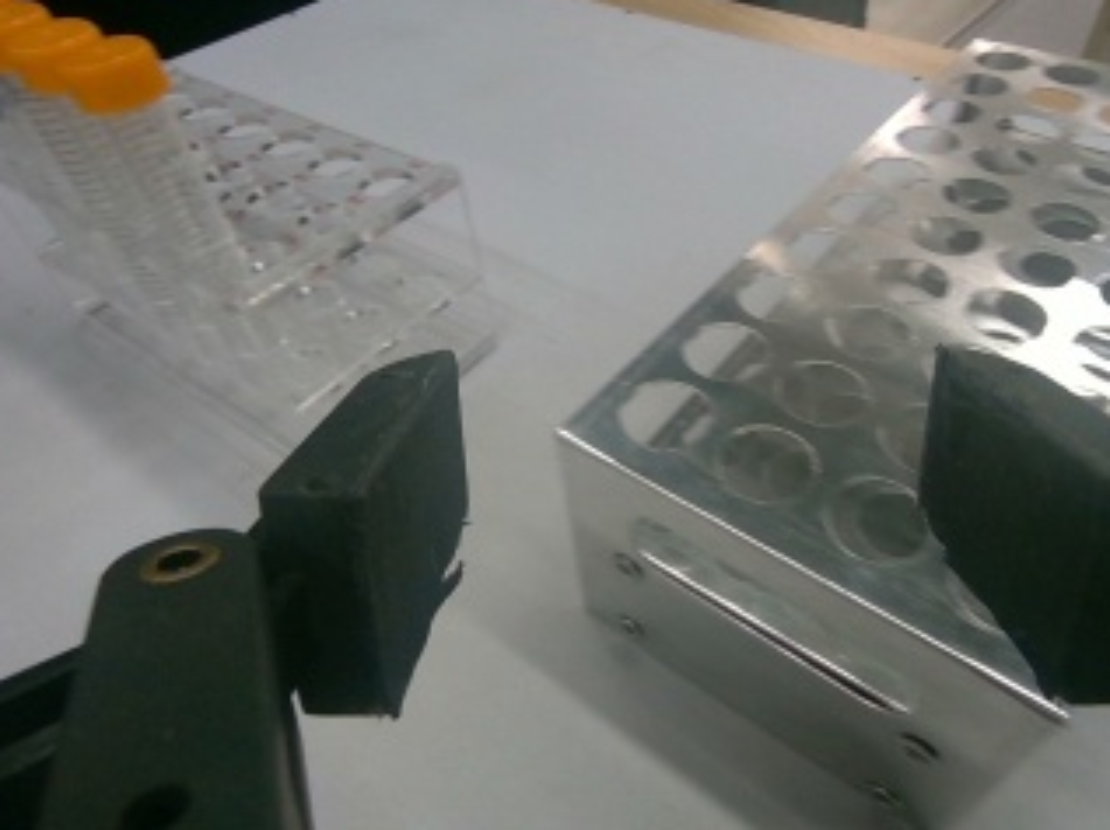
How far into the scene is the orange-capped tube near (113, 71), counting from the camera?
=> Approximately 17.4 centimeters
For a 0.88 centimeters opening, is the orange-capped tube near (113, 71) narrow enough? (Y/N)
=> N
